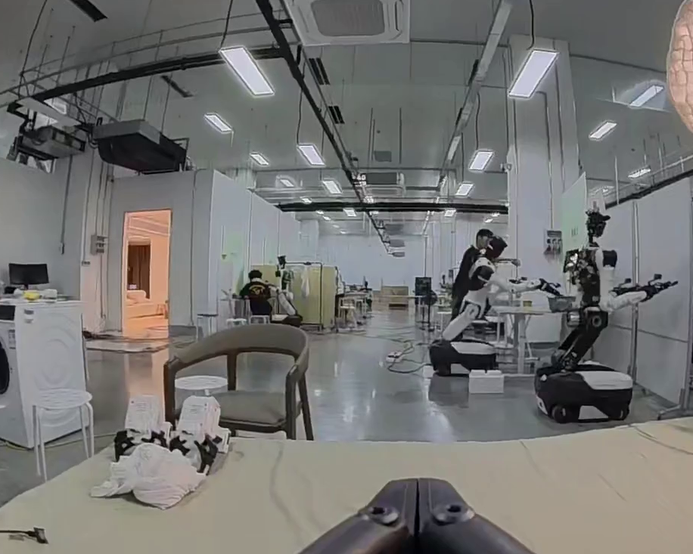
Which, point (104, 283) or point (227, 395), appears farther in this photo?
point (104, 283)

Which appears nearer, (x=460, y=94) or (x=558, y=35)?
(x=558, y=35)

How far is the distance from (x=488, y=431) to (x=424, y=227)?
6.141 meters

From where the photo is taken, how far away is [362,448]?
1200mm

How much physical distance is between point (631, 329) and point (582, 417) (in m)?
1.354

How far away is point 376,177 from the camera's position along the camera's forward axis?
340.25 inches

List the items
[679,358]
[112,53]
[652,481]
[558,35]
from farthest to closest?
[112,53], [558,35], [679,358], [652,481]

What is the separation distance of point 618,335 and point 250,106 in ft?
23.711

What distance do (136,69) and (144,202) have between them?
2.979 metres

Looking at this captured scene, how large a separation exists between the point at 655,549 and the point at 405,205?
26.052 feet

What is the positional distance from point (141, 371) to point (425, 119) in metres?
6.986

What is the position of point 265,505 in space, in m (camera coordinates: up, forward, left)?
(-0.495, 0.849, 0.191)

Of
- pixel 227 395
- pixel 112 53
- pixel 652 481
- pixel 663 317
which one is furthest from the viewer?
pixel 112 53

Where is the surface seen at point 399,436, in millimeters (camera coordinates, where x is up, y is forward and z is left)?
(-1056, 2689, -328)

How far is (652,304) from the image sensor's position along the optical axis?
115.81 inches

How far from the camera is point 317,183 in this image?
28.053 ft

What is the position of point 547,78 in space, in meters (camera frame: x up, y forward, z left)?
(3.354, 6.082, -3.200)

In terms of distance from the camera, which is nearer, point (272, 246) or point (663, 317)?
point (663, 317)

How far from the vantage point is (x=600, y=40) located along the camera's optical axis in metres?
5.470

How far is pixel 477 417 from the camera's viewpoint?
2936 millimetres

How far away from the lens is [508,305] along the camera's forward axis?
4.350 metres

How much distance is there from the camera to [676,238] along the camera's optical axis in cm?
254.5

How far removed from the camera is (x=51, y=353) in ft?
7.244
